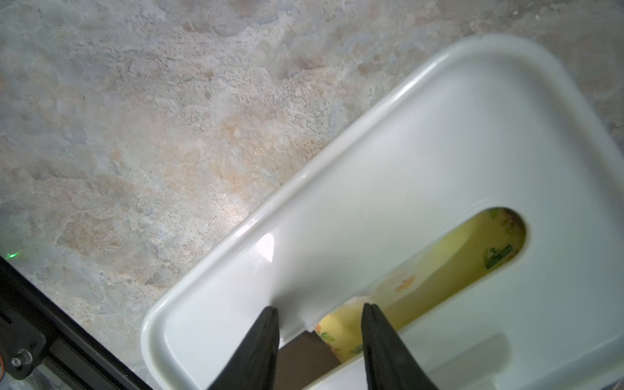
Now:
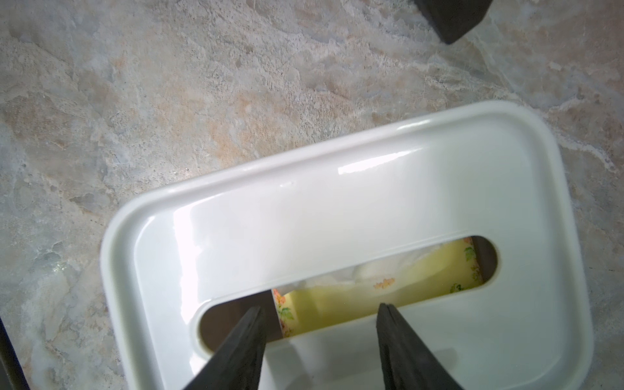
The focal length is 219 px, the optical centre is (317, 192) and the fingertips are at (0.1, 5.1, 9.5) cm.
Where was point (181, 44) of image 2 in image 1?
[152, 107]
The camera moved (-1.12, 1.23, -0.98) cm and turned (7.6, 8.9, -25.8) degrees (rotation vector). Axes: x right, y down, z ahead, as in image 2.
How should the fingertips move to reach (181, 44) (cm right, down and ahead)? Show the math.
Match in image 1: (152, 107)
Lens distortion: small, but non-square pixels can throw off triangulation
Depth ≈ 16.6 cm
Right of the camera ≈ -10.4 cm
Down from the camera ≈ -10.5 cm
From the fingertips = (right, down, depth) - fingertips = (-10.4, -10.5, 16.6) - (0.1, 5.1, 9.5) = (-10.5, -15.6, 7.1) cm
If I closed now, would that point be between the fingertips? no
